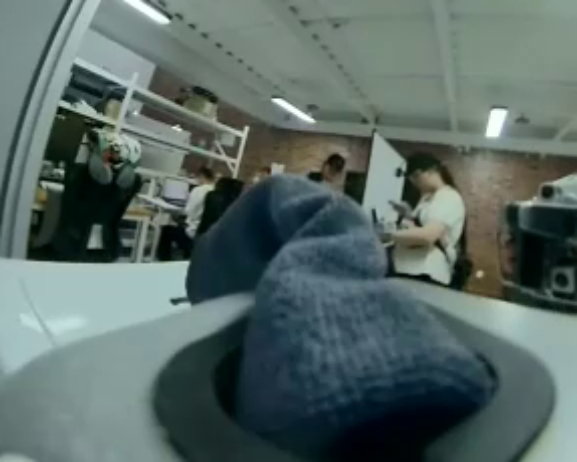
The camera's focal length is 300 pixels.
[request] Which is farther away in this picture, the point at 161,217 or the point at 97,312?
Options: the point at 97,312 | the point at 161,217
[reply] the point at 161,217
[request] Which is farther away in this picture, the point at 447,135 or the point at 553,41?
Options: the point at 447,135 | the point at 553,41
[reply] the point at 447,135
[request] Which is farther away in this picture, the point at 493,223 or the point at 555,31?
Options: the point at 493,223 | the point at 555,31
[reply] the point at 493,223
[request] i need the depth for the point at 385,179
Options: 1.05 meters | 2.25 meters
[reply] 2.25 meters
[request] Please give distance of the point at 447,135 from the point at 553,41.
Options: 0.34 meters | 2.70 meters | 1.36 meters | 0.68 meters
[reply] 2.70 meters
